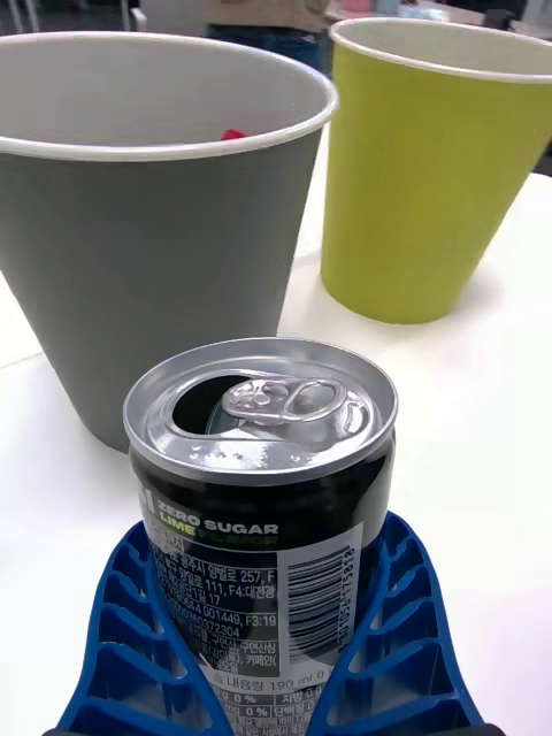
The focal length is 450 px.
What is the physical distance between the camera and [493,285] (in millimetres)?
525

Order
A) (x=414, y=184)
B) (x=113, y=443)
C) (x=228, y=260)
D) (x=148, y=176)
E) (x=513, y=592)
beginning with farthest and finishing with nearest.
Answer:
(x=414, y=184), (x=113, y=443), (x=513, y=592), (x=228, y=260), (x=148, y=176)

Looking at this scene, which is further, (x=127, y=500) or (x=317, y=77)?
(x=127, y=500)

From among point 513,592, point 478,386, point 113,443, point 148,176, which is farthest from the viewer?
point 478,386

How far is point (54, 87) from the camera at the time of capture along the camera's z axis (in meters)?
0.283

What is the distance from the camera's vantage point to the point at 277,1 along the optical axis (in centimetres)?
155.2

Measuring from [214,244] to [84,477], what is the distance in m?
0.204

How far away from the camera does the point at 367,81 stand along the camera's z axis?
0.325 meters

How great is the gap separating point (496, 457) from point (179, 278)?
282mm

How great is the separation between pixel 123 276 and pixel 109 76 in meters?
0.180

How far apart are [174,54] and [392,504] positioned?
340mm

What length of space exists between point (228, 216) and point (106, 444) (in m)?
0.212

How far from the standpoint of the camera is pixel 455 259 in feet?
1.347

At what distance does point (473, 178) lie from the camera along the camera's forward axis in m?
0.346

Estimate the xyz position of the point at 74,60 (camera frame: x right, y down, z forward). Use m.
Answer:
(-0.127, -0.198, 0.285)

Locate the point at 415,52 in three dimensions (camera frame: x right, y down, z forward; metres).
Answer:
(0.138, -0.311, 0.438)

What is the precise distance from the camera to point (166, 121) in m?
0.314

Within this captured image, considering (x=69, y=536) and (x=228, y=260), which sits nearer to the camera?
(x=228, y=260)

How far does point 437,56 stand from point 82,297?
432 millimetres

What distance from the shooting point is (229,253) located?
0.710 feet

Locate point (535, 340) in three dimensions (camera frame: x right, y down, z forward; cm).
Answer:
(26.7, -3.0, 45.9)

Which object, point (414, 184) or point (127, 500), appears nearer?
point (127, 500)

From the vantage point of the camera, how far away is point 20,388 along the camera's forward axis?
36.8 cm
